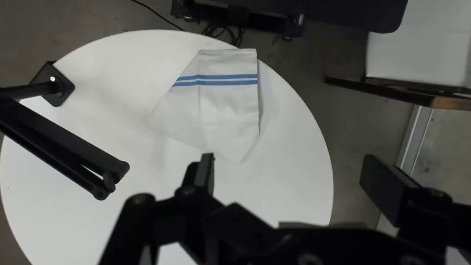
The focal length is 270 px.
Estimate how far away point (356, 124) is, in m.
1.411
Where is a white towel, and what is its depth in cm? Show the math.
Position in the image: (205, 113)
Opposite edges: (195, 147), (236, 49)
Span in the image = √((236 - 195)² + (147 - 49)²) = 106 px
True span ≈ 25.4 cm
Depth = focal length · true span / span in the image = 270 · 25.4 / 106 = 64.7 cm
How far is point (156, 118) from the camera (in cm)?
68.0
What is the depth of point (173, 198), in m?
0.119
